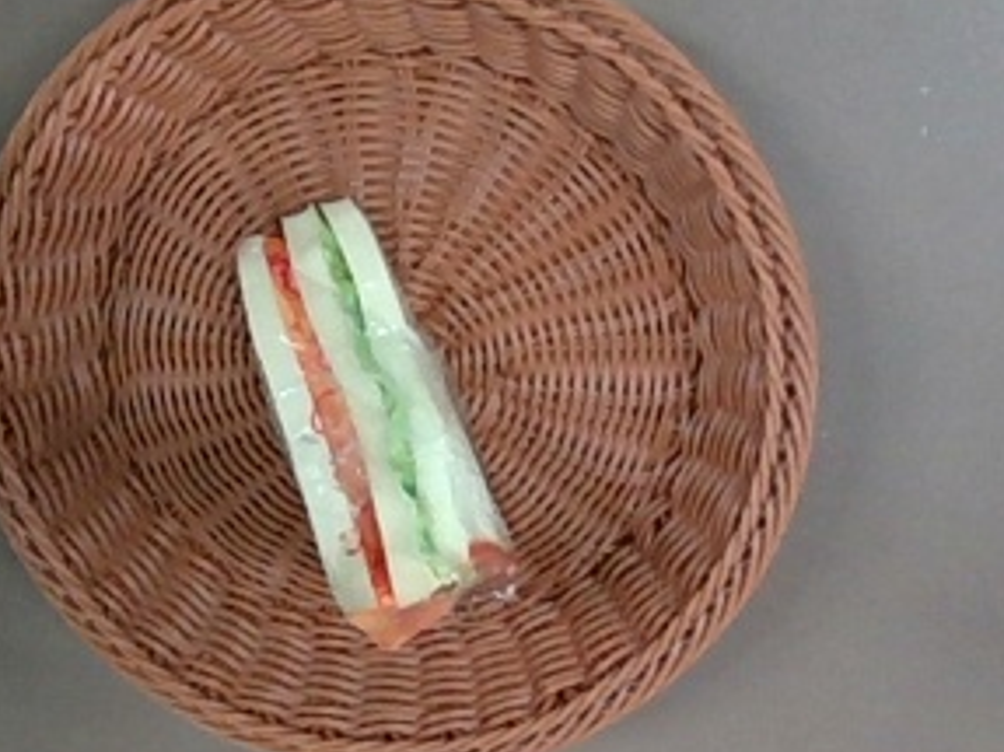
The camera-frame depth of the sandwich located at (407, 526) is 41 cm.
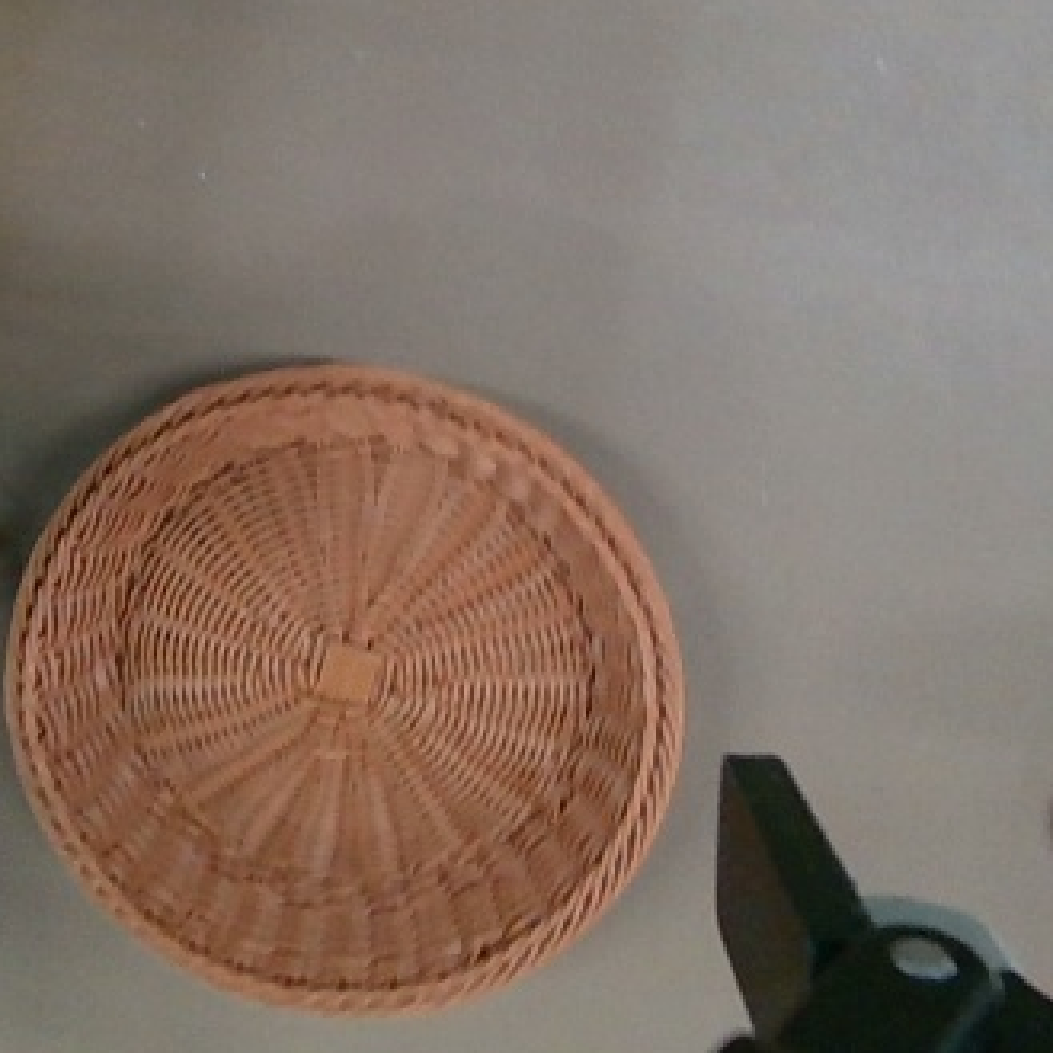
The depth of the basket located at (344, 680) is 57 cm.
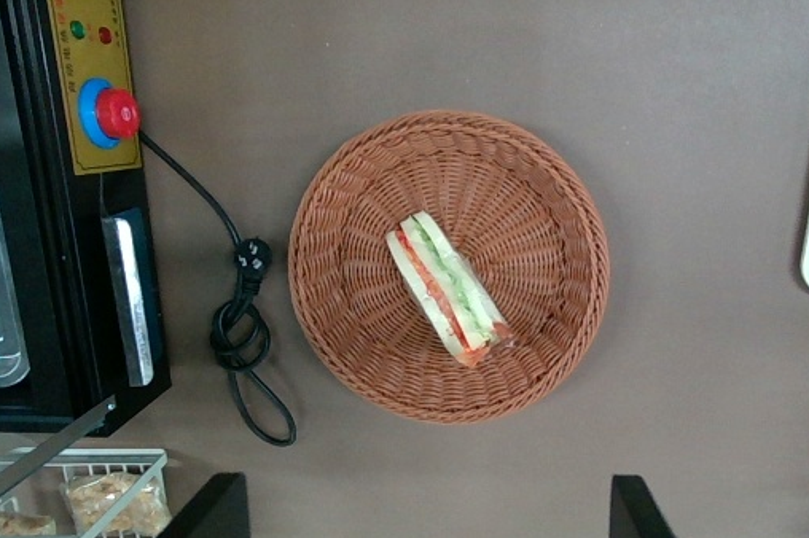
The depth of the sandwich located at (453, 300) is 52 cm.
